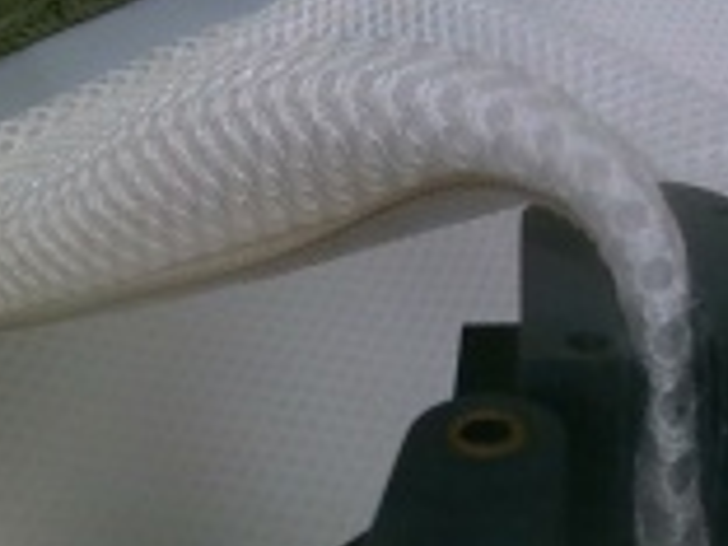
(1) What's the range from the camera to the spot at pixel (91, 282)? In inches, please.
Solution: Roughly 5.6in from the viewpoint.
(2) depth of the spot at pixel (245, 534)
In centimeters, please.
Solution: Somewhere near 21.5cm.
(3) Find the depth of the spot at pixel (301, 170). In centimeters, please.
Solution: About 11.4cm.
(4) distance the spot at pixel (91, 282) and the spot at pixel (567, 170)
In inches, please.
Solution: That's roughly 2.9in.
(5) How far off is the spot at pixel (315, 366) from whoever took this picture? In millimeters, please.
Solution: 230mm, roughly.
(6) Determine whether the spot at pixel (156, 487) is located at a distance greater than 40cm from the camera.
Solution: No.
